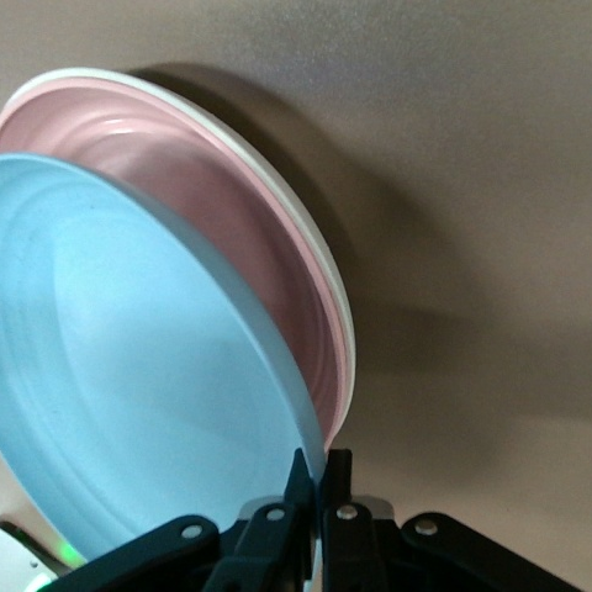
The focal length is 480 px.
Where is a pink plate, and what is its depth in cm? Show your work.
Location: (223, 202)
Endpoints: (32, 79), (354, 353)
Apparent size = √((354 - 32)² + (353 - 79)²) = 423 px
Actual size ≈ 15.6 cm
Depth = focal length × actual size / apparent size = 480 × 15.6 / 423 = 17.7 cm
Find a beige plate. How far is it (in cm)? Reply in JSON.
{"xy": [323, 255], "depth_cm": 15.4}
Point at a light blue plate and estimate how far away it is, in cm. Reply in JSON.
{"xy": [120, 381], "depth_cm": 19.4}
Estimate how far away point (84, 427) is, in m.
0.213
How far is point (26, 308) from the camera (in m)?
0.191
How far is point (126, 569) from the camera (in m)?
0.095
